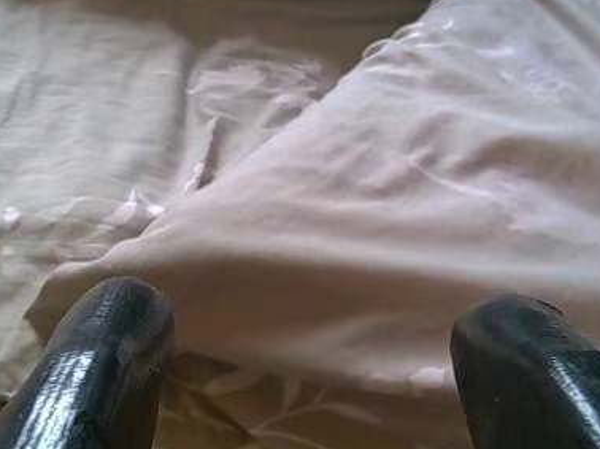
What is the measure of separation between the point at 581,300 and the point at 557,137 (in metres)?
0.109

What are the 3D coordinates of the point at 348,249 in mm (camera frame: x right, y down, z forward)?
(21, 12, 278)

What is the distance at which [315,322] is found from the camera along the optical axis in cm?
26.9

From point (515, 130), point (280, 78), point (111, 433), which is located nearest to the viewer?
point (111, 433)

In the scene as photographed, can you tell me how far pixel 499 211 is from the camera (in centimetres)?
31.0

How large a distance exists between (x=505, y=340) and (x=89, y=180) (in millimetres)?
392

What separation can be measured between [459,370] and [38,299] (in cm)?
26.6

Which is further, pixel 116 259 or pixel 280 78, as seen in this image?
pixel 280 78

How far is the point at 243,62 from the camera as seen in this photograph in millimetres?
594

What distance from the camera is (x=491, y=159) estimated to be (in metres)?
0.340

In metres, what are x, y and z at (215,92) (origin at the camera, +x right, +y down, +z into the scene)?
(-0.073, -0.111, 0.552)

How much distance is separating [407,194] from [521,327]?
23.2 centimetres

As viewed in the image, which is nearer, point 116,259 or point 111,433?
point 111,433

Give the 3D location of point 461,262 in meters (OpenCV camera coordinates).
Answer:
(0.069, 0.017, 0.277)

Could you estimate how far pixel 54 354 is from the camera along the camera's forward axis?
0.073m

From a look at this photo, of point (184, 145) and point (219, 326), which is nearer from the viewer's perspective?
point (219, 326)

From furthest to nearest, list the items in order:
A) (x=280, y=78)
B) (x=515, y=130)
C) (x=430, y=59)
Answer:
(x=280, y=78) → (x=430, y=59) → (x=515, y=130)

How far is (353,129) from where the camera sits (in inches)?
14.15

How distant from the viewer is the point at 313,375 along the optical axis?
26.4 centimetres

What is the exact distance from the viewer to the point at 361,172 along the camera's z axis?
327 mm

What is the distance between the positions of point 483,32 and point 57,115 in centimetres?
32.5

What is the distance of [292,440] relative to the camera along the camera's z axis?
0.282m

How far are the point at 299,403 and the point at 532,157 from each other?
17.5 cm
